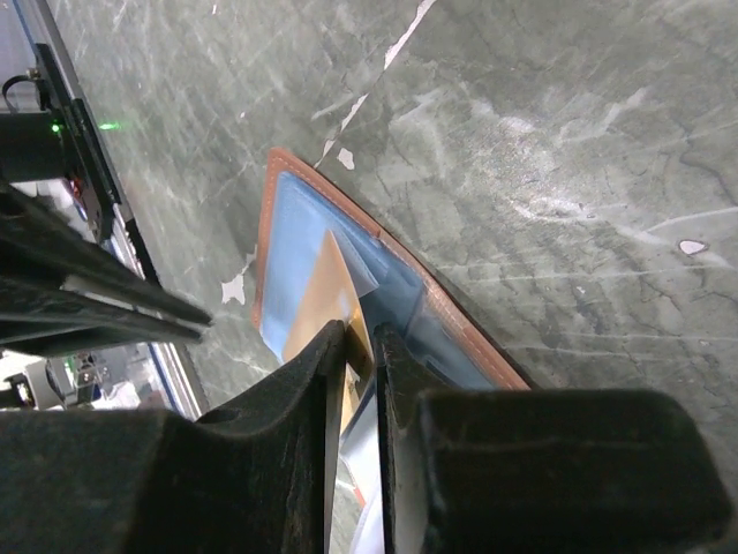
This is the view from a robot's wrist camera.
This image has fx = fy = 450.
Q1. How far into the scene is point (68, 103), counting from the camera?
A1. About 17 inches.

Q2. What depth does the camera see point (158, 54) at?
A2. 10 inches from the camera.

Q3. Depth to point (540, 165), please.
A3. Estimated at 4 inches.

